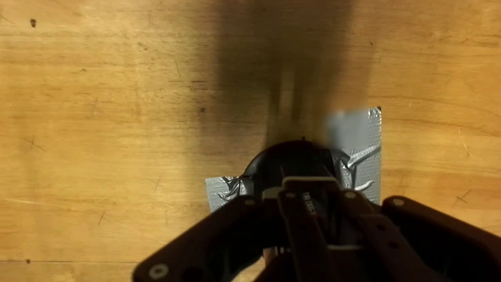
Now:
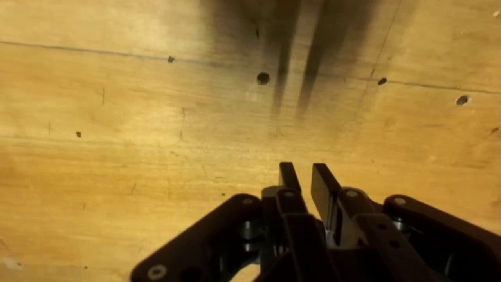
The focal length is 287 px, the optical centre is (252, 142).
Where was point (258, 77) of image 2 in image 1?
out of view
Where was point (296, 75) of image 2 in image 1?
out of view
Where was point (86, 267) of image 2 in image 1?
[28, 260]
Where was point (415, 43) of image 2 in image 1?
out of view
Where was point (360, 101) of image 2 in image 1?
out of view
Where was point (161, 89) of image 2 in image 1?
out of view
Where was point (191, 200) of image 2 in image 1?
[165, 123]
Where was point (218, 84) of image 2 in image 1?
out of view
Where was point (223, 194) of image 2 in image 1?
[202, 110]
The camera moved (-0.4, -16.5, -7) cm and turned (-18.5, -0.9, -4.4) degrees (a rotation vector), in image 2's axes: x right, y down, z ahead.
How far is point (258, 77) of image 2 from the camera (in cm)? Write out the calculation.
Same point in image 1: out of view, so can't triangulate
Depth ≈ 21.7 cm
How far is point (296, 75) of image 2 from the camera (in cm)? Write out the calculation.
Same point in image 1: out of view, so can't triangulate
Depth ≈ 21.6 cm
